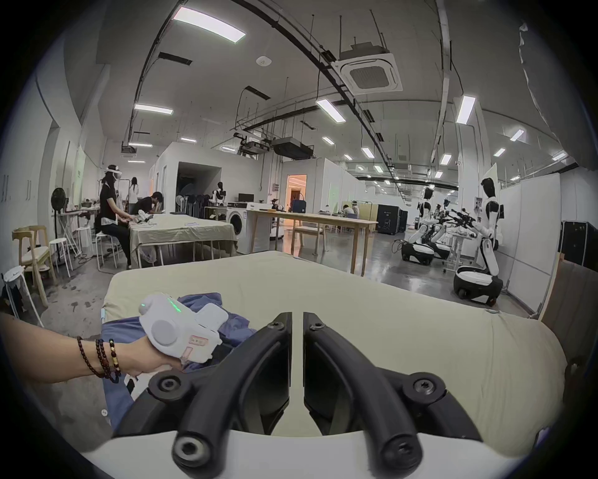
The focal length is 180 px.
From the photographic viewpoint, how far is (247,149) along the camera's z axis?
7.162 meters

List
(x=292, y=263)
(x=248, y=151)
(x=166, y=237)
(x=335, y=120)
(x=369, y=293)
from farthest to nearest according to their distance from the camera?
(x=248, y=151)
(x=335, y=120)
(x=166, y=237)
(x=292, y=263)
(x=369, y=293)

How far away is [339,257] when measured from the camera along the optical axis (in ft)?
10.825

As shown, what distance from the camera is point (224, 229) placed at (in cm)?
192.8

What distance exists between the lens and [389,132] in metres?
6.532

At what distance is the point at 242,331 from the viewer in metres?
0.417

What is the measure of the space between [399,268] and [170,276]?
10.388 feet

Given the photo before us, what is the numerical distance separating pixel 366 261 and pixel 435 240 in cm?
232.9

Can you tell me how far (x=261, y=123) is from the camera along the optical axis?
503.5 cm

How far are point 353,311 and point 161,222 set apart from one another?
87.90 inches

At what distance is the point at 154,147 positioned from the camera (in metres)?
6.669

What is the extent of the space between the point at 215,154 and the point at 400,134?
823.0 centimetres

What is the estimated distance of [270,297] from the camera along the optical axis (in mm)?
661

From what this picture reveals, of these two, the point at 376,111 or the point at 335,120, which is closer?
the point at 335,120

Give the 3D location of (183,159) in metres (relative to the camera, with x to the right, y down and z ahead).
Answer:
(-4.389, -3.053, 5.361)

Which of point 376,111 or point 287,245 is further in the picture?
point 376,111

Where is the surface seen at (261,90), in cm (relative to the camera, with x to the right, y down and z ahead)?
(-136.9, -542.1, 484.0)

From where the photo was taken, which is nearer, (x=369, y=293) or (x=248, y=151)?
(x=369, y=293)

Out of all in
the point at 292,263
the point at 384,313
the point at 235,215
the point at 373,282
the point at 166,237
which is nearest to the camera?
the point at 384,313

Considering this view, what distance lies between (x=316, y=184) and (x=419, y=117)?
16.999 feet

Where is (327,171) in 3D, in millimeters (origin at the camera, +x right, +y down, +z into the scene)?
(1184, -2891, 7031)

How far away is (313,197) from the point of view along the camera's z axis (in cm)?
723.4

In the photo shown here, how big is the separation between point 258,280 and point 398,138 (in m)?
9.204
